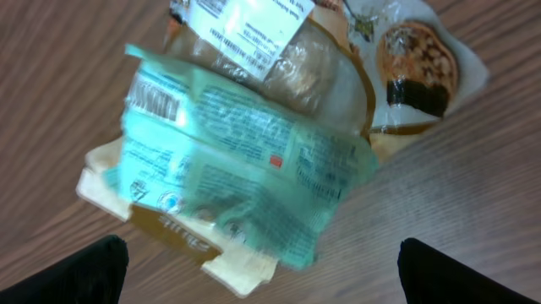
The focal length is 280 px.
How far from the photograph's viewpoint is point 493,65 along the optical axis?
0.13 m

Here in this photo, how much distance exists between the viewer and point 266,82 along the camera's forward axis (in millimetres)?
126

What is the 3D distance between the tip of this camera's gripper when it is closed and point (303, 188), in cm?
4.5

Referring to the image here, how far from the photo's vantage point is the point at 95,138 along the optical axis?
19.6cm

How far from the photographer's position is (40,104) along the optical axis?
0.20 meters

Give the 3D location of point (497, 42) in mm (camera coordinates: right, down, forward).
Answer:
(108, -51, 128)

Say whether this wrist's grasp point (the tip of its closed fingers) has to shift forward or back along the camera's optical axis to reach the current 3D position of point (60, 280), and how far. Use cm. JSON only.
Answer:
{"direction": "back", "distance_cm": 2.8}

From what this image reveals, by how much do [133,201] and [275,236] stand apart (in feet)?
0.24

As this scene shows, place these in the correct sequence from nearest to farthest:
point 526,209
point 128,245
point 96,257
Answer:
point 96,257 < point 526,209 < point 128,245

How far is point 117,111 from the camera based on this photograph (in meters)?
0.18

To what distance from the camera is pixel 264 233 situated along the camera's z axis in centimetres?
13.4

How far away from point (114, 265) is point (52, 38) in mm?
164

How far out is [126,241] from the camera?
0.751 ft

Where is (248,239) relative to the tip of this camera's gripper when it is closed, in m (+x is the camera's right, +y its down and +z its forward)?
(-0.009, 0.008, 0.039)

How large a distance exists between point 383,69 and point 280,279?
166 mm

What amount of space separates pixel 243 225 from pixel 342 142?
0.204 ft

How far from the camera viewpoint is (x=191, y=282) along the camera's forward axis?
0.757ft

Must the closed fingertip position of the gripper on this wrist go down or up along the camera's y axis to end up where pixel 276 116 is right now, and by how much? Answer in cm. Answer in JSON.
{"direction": "up", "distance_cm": 5.0}

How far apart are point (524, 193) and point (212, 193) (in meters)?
0.17

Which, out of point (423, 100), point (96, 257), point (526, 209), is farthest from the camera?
point (526, 209)

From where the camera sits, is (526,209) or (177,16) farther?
(526,209)

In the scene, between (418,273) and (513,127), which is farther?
(513,127)

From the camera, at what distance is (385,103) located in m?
0.12

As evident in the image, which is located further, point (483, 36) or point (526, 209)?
point (526, 209)

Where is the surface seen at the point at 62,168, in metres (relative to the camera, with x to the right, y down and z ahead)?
(-0.162, 0.014, 0.214)

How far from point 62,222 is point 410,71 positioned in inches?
11.28

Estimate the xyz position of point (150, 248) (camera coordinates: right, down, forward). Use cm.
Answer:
(-9.8, 8.1, 22.7)
